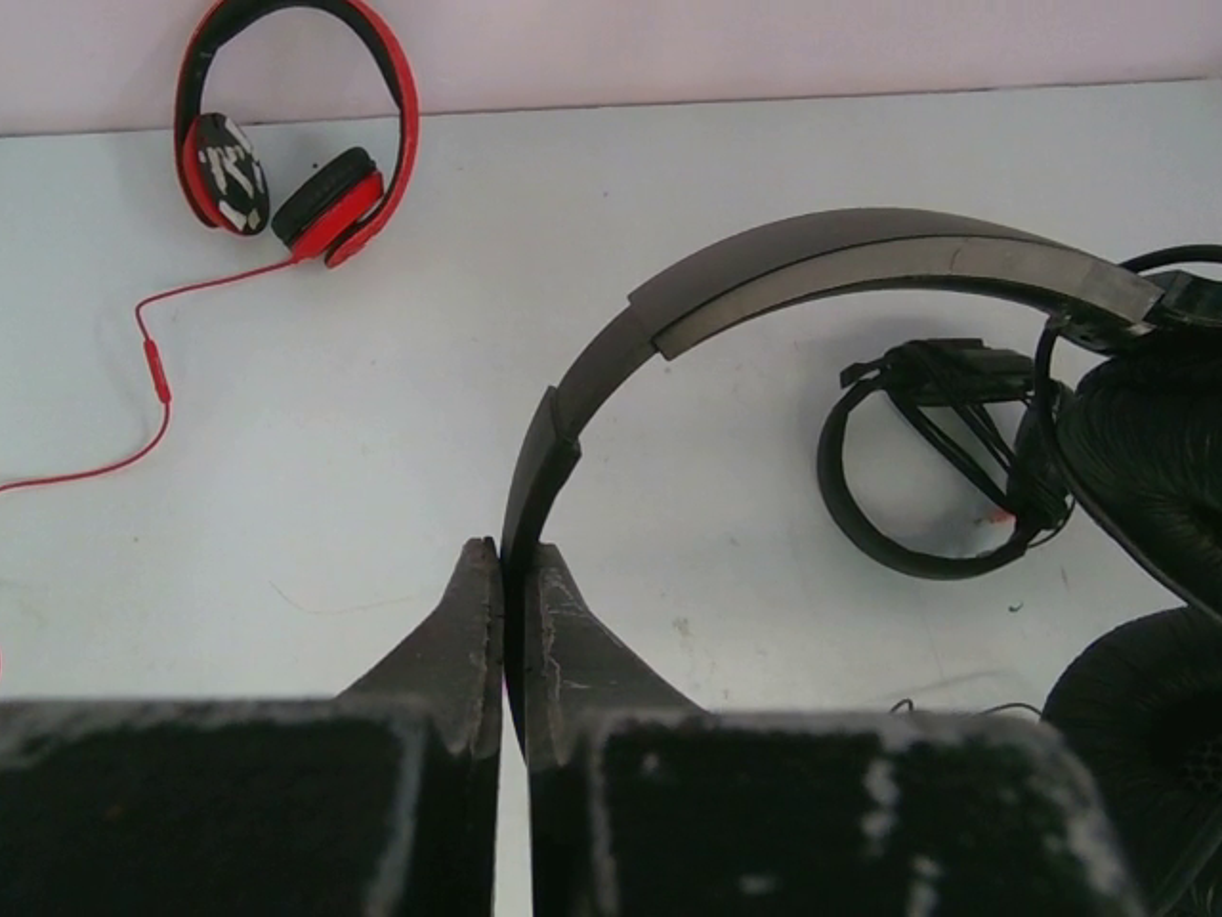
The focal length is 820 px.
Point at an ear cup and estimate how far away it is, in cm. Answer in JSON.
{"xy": [342, 191], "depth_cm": 55.6}
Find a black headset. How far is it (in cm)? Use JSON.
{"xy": [1184, 444], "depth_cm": 12.3}
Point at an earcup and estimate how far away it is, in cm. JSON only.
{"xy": [1175, 702], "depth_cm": 17.0}
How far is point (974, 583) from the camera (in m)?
0.577
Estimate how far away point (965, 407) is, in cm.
57.9
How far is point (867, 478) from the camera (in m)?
0.598
